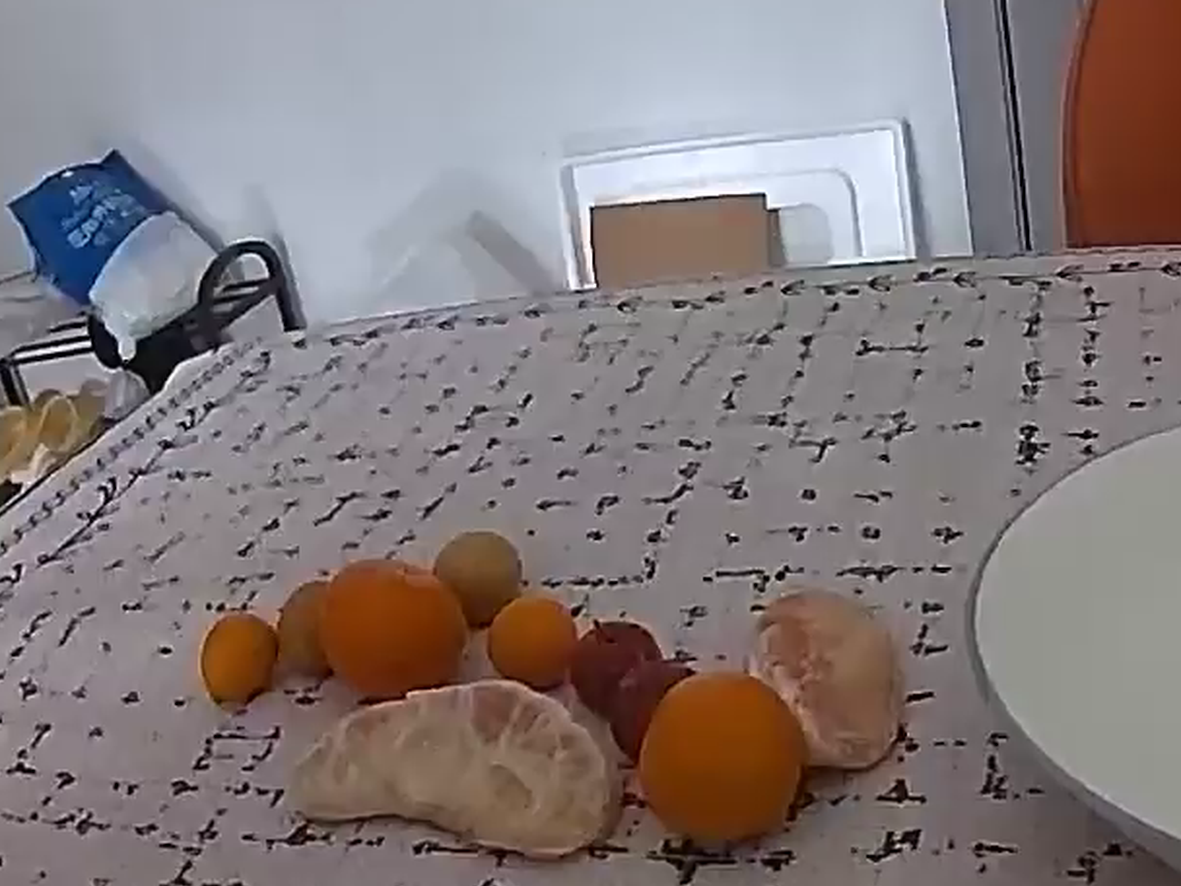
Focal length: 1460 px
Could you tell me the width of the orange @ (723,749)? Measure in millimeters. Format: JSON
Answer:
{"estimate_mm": 36}
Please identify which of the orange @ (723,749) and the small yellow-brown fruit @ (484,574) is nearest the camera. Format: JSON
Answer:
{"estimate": "orange"}
